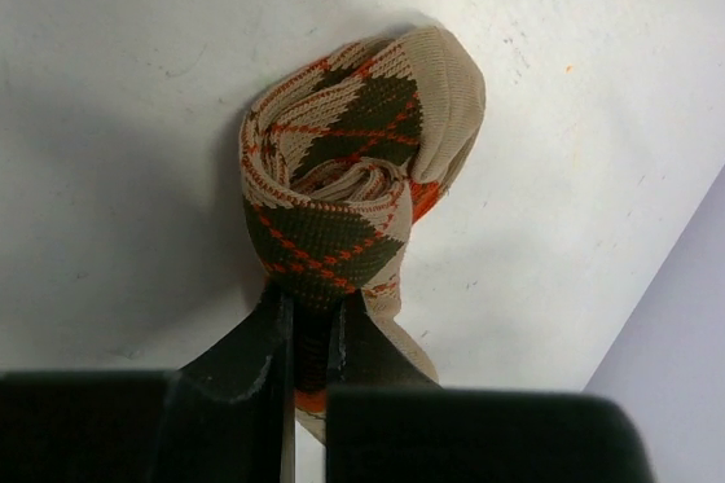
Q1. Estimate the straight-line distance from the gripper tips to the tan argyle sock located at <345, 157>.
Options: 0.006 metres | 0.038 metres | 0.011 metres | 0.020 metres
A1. 0.038 metres

